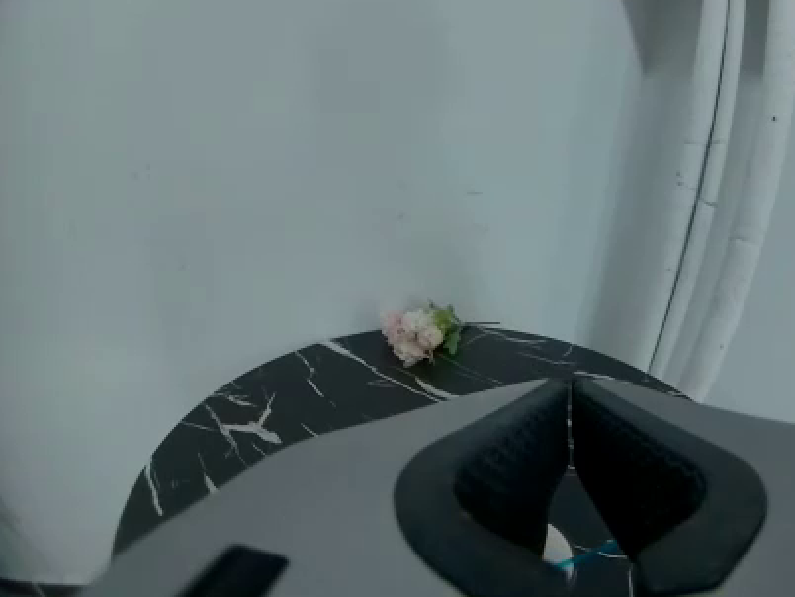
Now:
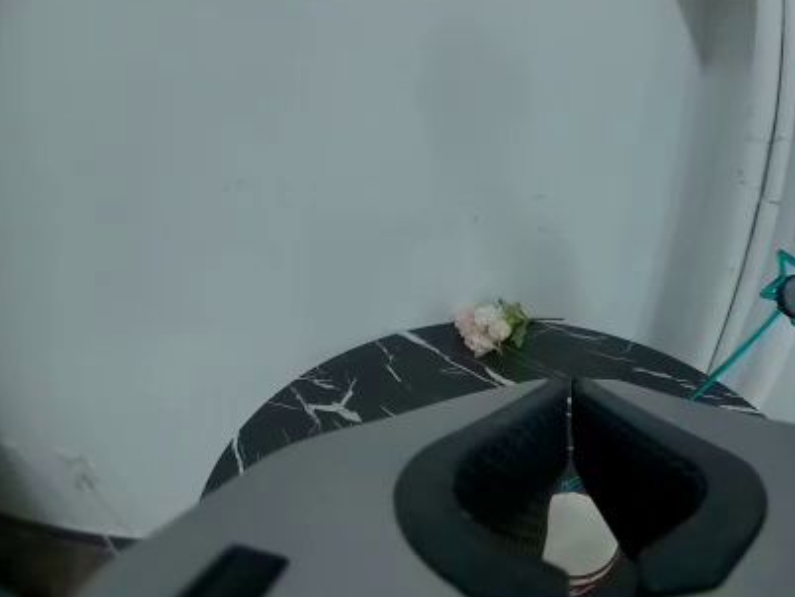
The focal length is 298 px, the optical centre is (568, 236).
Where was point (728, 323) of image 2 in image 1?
[667, 323]
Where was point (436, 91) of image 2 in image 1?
[365, 75]
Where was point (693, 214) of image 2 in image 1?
[630, 215]
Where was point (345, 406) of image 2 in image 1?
[262, 425]
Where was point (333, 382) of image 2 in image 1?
[249, 399]
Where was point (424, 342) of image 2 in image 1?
[348, 352]
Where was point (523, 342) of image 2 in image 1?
[457, 349]
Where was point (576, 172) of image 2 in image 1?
[513, 170]
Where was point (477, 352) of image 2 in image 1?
[407, 362]
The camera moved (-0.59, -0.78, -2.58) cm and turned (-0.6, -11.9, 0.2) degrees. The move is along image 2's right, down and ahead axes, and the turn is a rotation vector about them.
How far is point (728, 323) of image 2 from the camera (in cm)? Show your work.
In image 1: (667, 323)
Lens distortion: too large to triangulate
Estimated depth ≈ 78.5 cm
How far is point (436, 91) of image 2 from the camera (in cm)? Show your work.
In image 1: (365, 75)
Lens distortion: too large to triangulate
Estimated depth ≈ 50.4 cm
